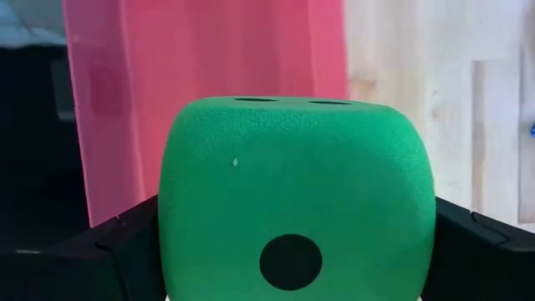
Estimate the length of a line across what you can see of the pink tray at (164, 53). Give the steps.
Real size ≈ 21.6 cm
Edges: (76, 113), (346, 83)
Size in pixels = √((346 − 76)² + (113 − 83)²) = 272 px
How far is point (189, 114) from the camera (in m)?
0.070
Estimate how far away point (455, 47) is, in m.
0.243
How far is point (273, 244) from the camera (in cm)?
6.9
